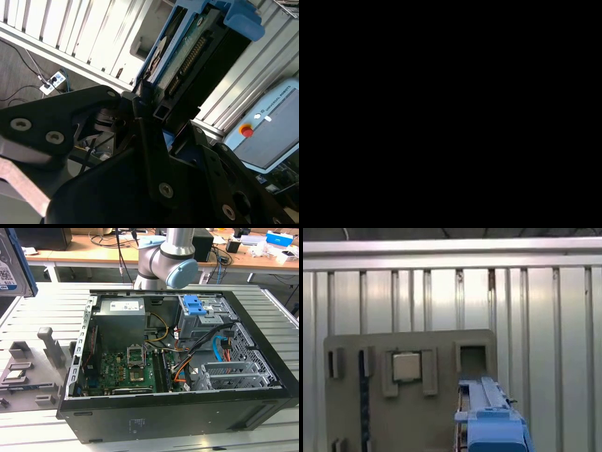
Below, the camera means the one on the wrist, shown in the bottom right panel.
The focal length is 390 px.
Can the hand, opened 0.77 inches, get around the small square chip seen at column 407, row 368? nope
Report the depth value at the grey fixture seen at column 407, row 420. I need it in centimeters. Somewhere near 46.9 centimeters.
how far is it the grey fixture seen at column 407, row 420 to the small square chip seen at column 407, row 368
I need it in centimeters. Close to 6.3 centimeters.
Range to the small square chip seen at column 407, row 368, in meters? Estimated at 0.463 meters.
